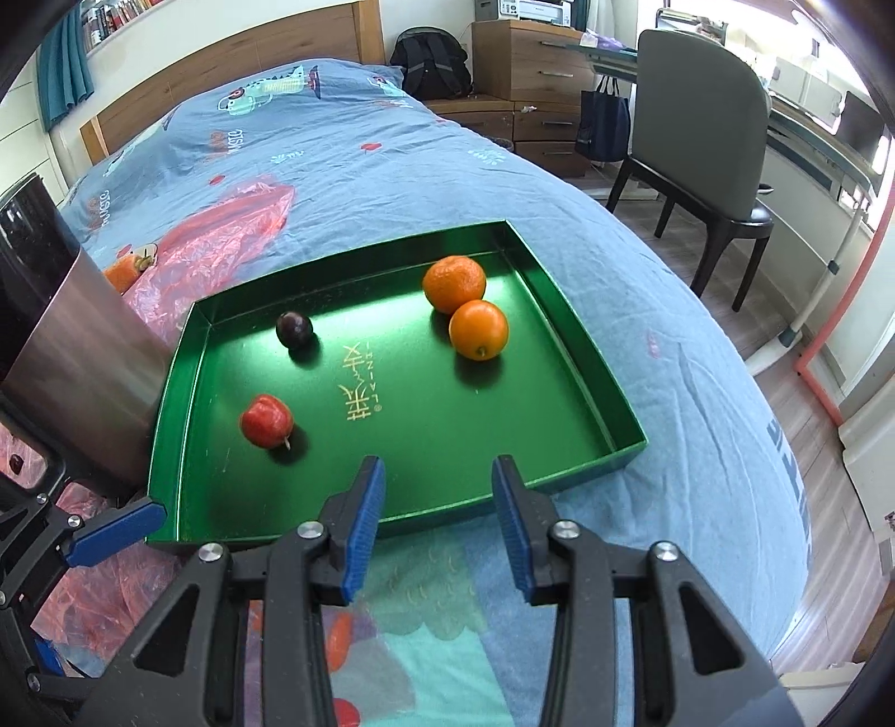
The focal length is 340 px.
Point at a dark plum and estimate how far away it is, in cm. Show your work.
Location: (294, 329)
Opposite edges: (292, 311), (296, 349)
Size in pixels = √((296 - 292)² + (349 - 311)²) = 38 px
Real size ≈ 2.8 cm
Distance from the camera = focal length · real size / size in pixels = 340 · 2.8 / 38 = 25.1 cm
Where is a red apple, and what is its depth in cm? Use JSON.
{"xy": [267, 420], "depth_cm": 18.4}
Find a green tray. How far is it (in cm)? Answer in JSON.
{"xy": [565, 335], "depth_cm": 22.1}
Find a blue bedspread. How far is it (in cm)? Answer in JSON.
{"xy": [358, 167], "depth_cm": 46.5}
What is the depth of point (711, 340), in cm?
22.2
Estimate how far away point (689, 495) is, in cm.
15.0
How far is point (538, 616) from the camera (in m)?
0.134
